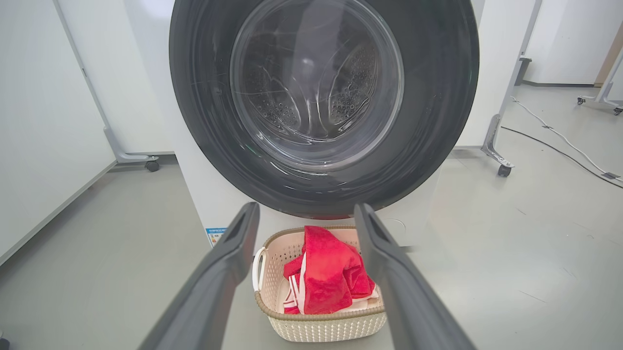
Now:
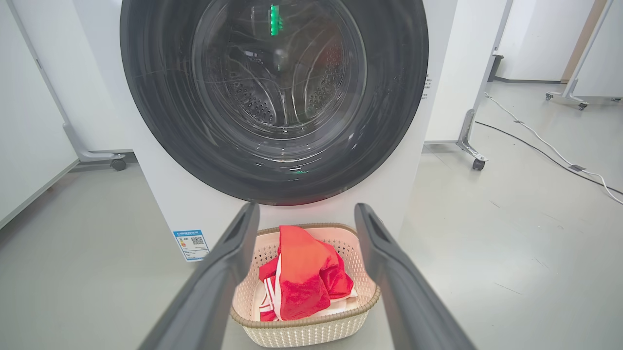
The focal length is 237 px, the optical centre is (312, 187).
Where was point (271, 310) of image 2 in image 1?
[295, 306]
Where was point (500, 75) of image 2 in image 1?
[528, 79]
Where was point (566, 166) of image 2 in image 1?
[598, 174]
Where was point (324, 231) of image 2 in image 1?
[348, 233]
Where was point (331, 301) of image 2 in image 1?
[353, 300]
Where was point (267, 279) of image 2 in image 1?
[292, 276]
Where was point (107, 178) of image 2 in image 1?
[142, 178]
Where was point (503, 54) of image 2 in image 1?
[531, 57]
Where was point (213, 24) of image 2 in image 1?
[251, 39]
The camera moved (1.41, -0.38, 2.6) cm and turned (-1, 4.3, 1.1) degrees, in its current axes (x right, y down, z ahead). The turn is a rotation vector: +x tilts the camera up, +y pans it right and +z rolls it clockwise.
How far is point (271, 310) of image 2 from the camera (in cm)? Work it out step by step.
Same point in image 1: (295, 306)
Lens distortion: small
With the camera's turn undone = (295, 306) rotated by (1, -4.3, -1.1) degrees = (279, 302)
Disparity in x = 279 - 271 = 8 px, too small to triangulate
Estimated depth ≈ 50.0 cm
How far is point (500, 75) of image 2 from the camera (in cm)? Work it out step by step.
Same point in image 1: (528, 79)
Lens distortion: too large to triangulate
Estimated depth ≈ 269.4 cm
